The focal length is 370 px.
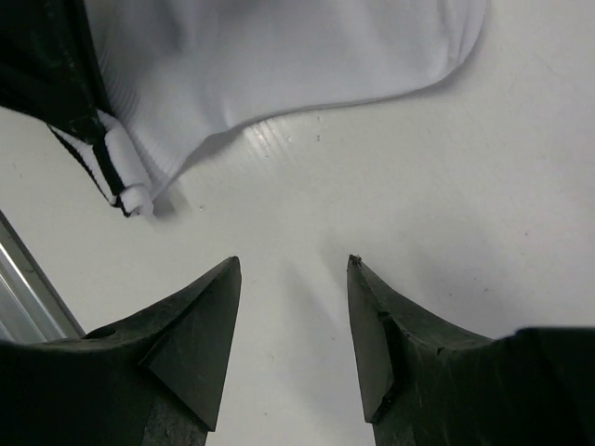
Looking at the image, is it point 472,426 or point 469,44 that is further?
point 469,44

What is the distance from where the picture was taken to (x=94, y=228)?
239 mm

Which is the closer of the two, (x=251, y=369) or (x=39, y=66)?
(x=39, y=66)

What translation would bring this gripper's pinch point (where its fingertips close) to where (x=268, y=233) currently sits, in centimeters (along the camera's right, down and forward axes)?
(-1.6, -1.1, 5.9)

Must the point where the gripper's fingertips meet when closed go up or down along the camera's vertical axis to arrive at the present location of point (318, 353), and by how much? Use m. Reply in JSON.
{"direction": "down", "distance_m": 0.060}

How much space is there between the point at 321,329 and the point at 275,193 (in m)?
0.083

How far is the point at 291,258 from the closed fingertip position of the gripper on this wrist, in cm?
5.9

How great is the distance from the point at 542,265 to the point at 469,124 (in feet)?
0.250

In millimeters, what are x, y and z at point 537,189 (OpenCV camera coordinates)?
(108, -15, 168)

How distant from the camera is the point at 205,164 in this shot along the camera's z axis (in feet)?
0.685

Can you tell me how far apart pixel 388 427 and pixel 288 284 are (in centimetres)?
13.6

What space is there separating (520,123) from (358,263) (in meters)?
0.102

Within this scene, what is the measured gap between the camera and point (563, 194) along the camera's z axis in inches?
6.52

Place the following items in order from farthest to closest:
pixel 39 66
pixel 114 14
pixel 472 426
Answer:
1. pixel 114 14
2. pixel 39 66
3. pixel 472 426

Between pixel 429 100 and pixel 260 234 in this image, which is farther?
pixel 260 234

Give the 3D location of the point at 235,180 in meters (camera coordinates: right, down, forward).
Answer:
(-0.039, -0.023, 0.206)

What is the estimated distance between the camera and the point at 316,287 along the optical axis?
20.7 cm

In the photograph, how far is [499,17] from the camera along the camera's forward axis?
157mm

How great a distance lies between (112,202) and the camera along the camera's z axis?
0.213 m

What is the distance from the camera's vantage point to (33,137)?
0.236 meters

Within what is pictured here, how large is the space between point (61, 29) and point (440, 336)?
0.185m

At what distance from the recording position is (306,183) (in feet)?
0.643

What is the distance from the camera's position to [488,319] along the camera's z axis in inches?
7.34

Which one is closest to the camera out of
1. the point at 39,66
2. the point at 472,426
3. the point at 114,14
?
the point at 472,426

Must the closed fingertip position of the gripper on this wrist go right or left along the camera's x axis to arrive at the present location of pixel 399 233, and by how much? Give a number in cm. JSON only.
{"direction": "right", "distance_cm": 5.4}

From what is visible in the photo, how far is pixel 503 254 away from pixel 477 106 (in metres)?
0.072

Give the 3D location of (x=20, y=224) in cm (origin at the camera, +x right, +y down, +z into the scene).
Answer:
(-20.1, 0.2, 25.5)
